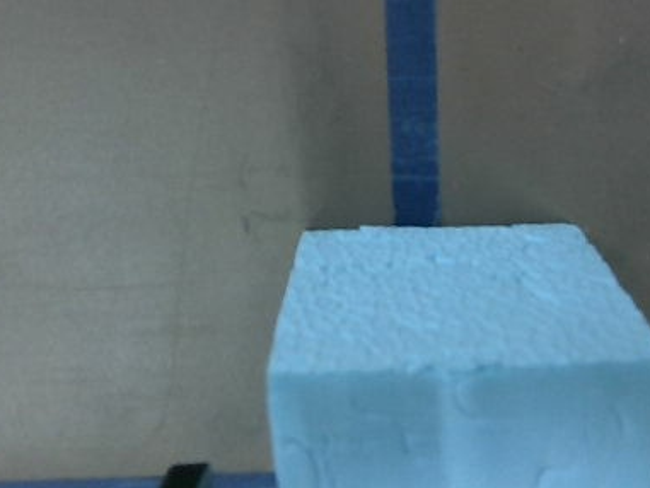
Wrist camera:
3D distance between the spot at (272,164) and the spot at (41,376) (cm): 7.5
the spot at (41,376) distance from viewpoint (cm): 19.1
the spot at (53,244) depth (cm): 17.9
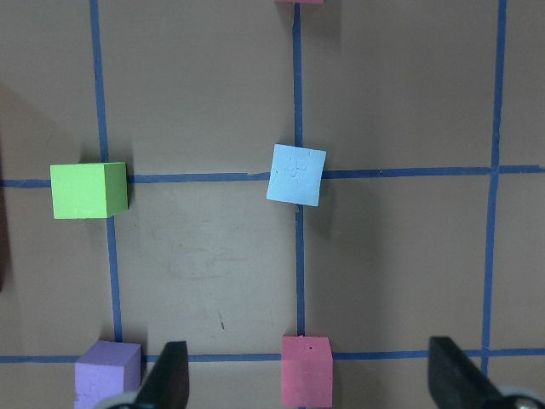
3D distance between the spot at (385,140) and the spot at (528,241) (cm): 22.3
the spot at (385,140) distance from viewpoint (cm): 48.2
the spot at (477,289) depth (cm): 50.4
